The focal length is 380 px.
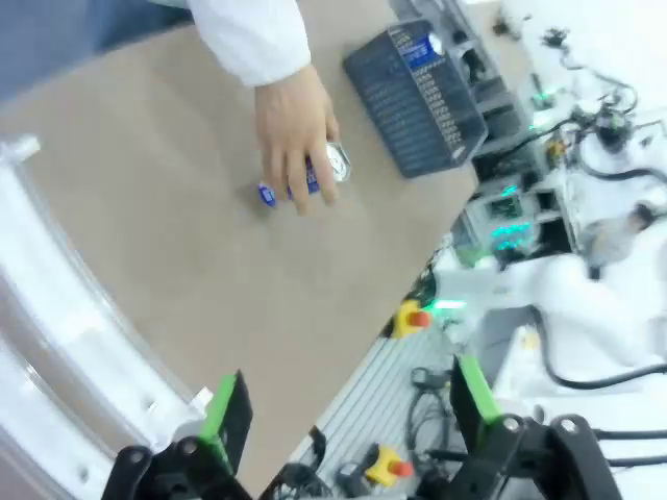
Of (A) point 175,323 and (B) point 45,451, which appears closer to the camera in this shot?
(B) point 45,451

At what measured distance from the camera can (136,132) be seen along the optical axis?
15.79 inches

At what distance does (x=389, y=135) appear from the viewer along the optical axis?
2.317 feet

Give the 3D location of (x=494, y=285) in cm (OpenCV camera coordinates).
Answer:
(39.4, 7.3, 87.6)

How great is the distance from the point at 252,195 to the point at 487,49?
1.922m

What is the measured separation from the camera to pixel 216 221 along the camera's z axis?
46.9cm

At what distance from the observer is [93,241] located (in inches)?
14.10

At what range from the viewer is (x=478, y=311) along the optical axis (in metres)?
0.944

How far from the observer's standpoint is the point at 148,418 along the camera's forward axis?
14.29 inches

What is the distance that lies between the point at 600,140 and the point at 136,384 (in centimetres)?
97.9

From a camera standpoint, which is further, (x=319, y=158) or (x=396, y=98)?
(x=396, y=98)

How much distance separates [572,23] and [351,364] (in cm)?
353.8

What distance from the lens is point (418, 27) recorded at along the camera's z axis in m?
0.669

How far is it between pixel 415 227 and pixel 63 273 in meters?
0.636

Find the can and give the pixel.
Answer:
[336,160]

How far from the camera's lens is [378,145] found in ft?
2.340

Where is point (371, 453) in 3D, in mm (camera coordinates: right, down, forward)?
(85, 451, 783)

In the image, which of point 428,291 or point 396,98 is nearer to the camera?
point 396,98
